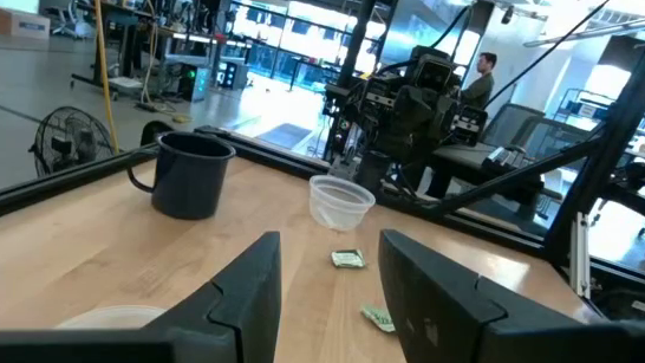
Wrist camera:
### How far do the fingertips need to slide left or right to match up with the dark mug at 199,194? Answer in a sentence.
Seen from the wrist camera, the dark mug at 199,194 is offset from the fingertips by 13.0 cm to the left.

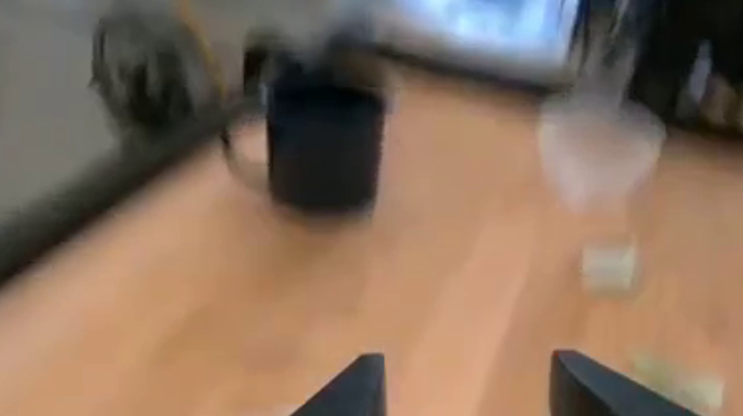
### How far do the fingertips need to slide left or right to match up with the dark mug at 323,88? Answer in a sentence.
Seen from the wrist camera, the dark mug at 323,88 is offset from the fingertips by 7.7 cm to the left.

